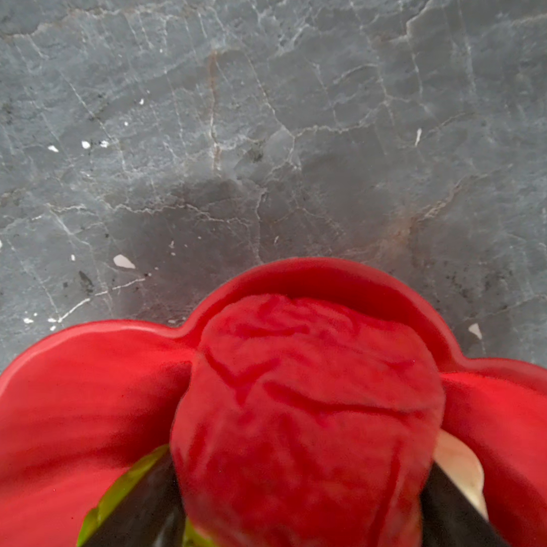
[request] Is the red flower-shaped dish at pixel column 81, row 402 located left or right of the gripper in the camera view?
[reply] Left.
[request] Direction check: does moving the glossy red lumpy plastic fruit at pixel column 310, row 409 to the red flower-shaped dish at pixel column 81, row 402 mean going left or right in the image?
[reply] Left.
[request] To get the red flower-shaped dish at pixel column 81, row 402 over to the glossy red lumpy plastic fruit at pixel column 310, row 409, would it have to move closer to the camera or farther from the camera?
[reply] Closer.
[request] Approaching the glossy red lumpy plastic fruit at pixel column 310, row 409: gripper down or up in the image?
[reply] Up.
